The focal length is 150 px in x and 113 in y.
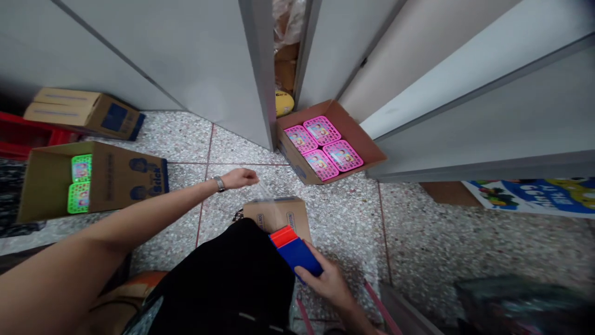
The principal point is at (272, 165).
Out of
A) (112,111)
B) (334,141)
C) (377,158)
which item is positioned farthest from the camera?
(112,111)

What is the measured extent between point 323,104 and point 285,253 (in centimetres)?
79.4

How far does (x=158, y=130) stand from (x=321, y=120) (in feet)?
3.976

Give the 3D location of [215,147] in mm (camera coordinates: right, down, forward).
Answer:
(-433, -186, 1110)

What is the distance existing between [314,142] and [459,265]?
137.1 centimetres

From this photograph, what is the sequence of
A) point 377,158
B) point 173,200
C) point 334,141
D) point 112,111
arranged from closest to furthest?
point 173,200, point 377,158, point 334,141, point 112,111

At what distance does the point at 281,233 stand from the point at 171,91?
1.359 m

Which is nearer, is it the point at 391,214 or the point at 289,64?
the point at 289,64

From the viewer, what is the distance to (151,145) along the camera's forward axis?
1.146 m

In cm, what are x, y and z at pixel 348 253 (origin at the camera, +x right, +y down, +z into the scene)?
(47.8, 73.2, 92.9)

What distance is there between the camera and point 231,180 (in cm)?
33.7

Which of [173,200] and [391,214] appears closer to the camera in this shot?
[173,200]

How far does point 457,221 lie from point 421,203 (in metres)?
0.270

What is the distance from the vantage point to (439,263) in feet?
2.995

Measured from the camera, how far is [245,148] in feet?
3.576

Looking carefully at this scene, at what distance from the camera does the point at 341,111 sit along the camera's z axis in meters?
0.661

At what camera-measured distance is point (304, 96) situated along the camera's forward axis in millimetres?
934

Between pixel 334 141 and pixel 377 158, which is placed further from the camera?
pixel 334 141

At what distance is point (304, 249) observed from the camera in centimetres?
32.7

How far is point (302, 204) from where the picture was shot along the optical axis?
69.4 centimetres

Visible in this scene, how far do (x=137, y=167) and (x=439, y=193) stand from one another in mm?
1837

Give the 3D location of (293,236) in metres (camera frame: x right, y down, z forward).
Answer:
(0.047, 0.210, 0.333)

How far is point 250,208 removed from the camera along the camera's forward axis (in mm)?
711
